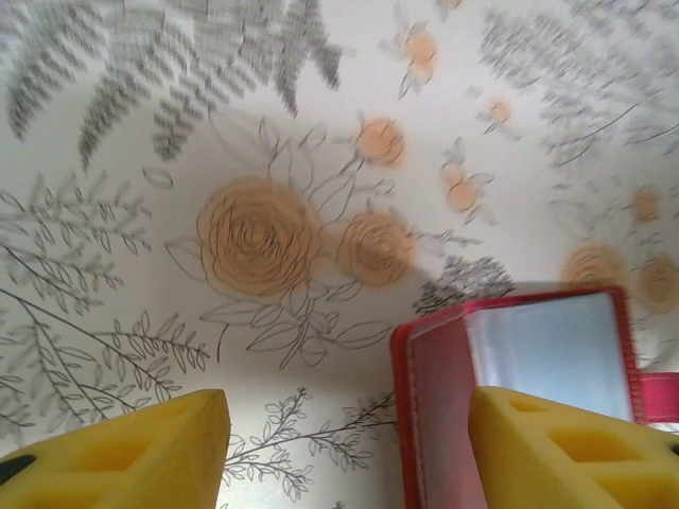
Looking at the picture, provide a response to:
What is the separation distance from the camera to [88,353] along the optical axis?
117 millimetres

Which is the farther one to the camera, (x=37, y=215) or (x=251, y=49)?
(x=251, y=49)

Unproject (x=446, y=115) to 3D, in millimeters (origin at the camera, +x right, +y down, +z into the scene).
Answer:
(41, -56, 164)

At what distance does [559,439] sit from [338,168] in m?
0.107

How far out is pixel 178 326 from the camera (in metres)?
0.126

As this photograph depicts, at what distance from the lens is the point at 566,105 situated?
0.609 ft

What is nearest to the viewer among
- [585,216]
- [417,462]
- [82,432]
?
[82,432]

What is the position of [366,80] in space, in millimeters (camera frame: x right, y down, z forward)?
(9, -65, 154)

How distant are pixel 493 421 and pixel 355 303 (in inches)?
2.80

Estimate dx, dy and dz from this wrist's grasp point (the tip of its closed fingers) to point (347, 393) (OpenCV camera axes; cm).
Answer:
(0.0, 1.3, 4.7)

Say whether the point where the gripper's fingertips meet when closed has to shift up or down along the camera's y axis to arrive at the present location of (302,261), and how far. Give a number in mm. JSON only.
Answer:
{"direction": "up", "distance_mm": 32}

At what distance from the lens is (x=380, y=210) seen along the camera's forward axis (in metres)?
0.151

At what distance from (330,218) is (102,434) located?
0.094 m

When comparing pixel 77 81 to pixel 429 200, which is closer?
pixel 77 81

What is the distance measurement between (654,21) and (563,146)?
9.8 cm

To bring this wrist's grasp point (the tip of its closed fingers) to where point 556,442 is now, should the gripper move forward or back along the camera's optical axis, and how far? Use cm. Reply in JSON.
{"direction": "back", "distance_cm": 2.4}

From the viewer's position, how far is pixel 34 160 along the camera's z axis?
0.384 ft

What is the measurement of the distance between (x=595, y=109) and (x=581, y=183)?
0.038m

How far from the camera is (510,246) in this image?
16.9 cm

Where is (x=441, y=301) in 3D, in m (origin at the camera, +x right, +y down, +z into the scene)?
(0.037, 0.018, 0.156)

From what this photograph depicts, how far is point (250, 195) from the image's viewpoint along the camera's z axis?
0.447ft

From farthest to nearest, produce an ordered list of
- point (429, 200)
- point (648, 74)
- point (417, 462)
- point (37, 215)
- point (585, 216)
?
point (648, 74) → point (585, 216) → point (429, 200) → point (417, 462) → point (37, 215)

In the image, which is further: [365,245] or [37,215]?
[365,245]

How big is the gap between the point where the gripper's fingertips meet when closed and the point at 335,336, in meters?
0.048

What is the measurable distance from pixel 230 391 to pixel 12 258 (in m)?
0.072

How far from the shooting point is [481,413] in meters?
0.087

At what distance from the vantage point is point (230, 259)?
13.2cm
